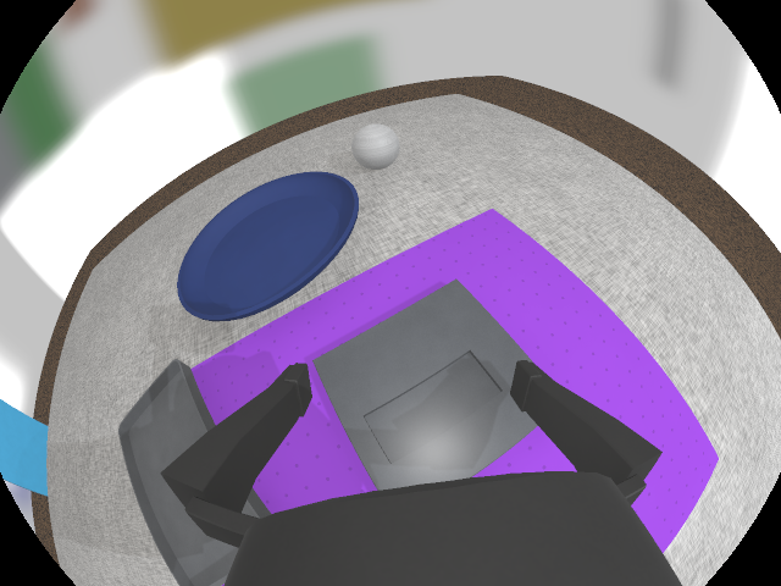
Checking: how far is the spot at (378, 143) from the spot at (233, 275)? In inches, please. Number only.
7.9
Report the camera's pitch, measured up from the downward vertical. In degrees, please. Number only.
37
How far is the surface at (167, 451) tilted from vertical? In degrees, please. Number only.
90
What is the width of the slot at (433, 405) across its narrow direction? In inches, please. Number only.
1.2
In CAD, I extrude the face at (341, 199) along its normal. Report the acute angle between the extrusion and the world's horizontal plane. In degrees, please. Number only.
53
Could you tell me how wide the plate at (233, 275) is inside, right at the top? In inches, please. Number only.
7.5
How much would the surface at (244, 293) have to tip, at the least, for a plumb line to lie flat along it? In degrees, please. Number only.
90
